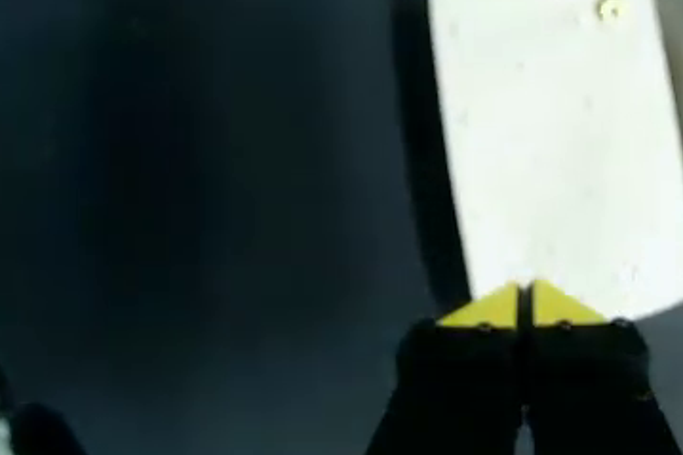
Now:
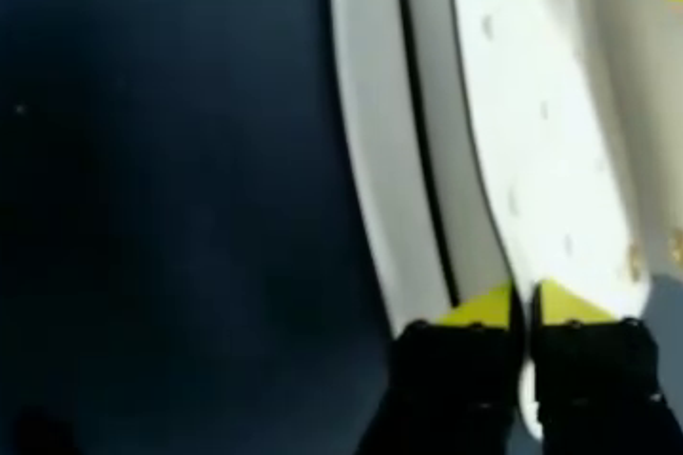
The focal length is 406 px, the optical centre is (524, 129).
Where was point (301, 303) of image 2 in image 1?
[356, 209]
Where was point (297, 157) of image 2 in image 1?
[374, 131]
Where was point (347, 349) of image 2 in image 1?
[374, 244]
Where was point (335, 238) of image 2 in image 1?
[385, 180]
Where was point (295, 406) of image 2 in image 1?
[333, 266]
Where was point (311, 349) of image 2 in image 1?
[353, 236]
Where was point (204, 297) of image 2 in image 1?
[304, 190]
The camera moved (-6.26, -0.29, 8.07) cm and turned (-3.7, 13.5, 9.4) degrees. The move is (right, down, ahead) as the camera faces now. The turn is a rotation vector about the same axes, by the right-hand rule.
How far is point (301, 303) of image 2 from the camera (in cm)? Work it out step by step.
Same point in image 1: (356, 209)
Lens distortion: too large to triangulate
Estimated depth ≈ 9.9 cm
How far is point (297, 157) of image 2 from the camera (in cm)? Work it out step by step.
Same point in image 1: (374, 131)
Lens distortion: too large to triangulate
Estimated depth ≈ 11.0 cm
